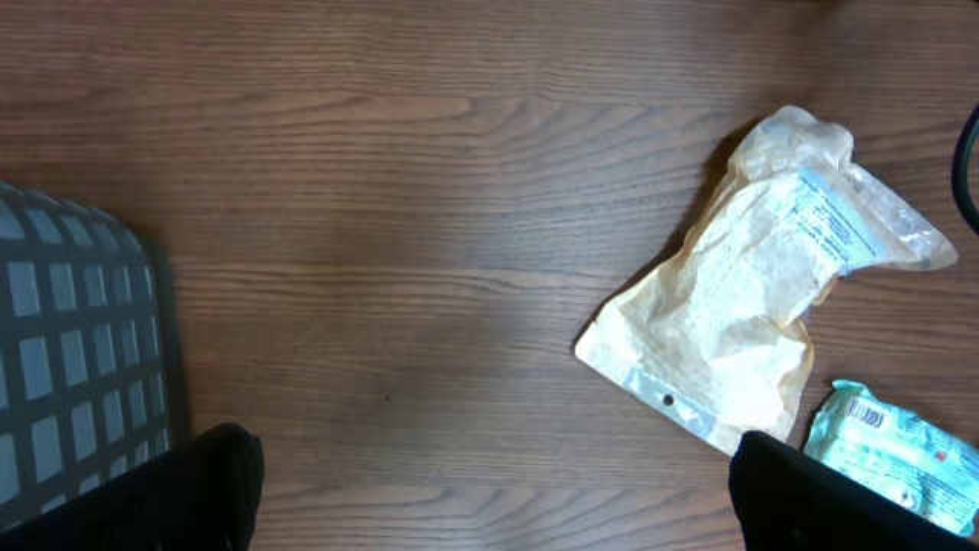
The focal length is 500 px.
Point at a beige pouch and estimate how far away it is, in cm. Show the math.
Position in the image: (698, 339)
Opposite edges: (653, 406), (871, 176)
Size in pixels = sqrt((871 - 653)^2 + (406 - 176)^2) = 317 px
True size: about 20.9 cm
Distance = focal length * true size / size in pixels = 500 * 20.9 / 317 = 33.0 cm
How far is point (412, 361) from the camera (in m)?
0.36
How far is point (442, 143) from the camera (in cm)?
36.0
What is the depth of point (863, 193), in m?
0.32
